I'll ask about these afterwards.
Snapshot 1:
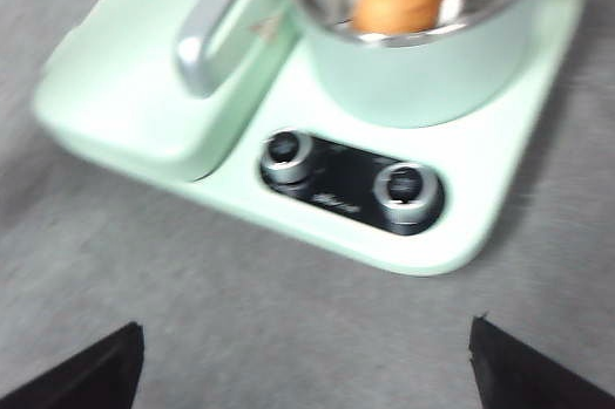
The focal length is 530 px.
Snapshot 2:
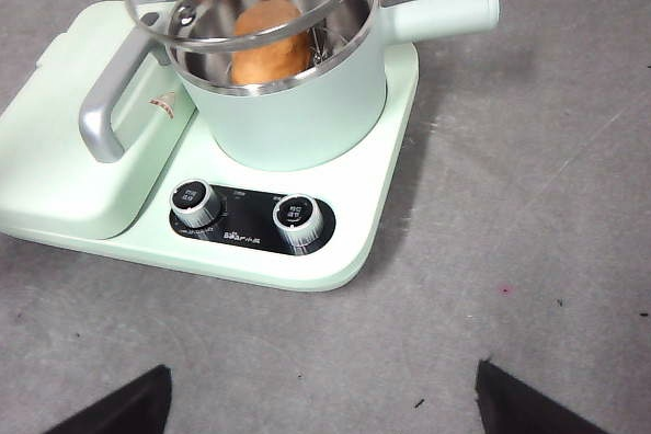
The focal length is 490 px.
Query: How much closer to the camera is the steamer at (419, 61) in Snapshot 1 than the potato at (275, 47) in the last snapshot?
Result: 47mm.
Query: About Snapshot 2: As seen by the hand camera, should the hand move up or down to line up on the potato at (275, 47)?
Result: Up.
